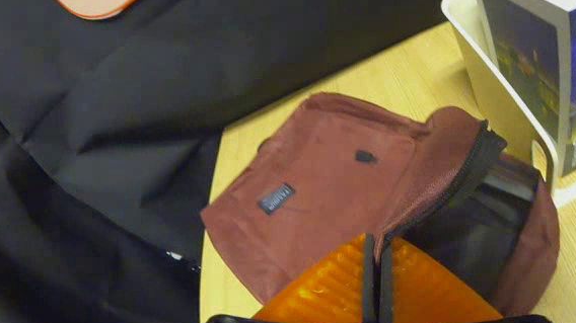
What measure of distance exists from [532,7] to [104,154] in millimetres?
817

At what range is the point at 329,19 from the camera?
49.3 centimetres

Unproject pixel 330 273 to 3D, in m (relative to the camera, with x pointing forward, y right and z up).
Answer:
(0.112, 0.013, -0.047)

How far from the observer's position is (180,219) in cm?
80.8

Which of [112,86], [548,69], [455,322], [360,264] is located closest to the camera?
[455,322]

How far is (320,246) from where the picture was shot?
37.1cm

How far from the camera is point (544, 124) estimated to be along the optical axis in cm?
25.6

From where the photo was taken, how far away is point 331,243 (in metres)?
0.37

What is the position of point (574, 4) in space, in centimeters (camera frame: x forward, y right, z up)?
(12.3, 18.1, 11.0)

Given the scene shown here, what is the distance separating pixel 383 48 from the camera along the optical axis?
578 mm

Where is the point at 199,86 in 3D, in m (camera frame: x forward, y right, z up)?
(0.595, -0.176, 0.155)

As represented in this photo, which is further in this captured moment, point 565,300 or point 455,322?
point 565,300

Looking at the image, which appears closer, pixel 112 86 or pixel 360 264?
pixel 360 264

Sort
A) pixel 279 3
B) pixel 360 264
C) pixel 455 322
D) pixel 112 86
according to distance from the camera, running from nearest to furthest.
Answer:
pixel 455 322 < pixel 360 264 < pixel 279 3 < pixel 112 86

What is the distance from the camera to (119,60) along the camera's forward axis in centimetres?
51.7

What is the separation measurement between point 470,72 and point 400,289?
0.36 m

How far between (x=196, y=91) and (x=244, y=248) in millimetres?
366

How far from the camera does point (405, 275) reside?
0.10m

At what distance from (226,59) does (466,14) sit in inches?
15.94

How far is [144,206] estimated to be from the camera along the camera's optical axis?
0.76 meters

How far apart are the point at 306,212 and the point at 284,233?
4.1 cm

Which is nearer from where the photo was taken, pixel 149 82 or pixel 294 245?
pixel 294 245
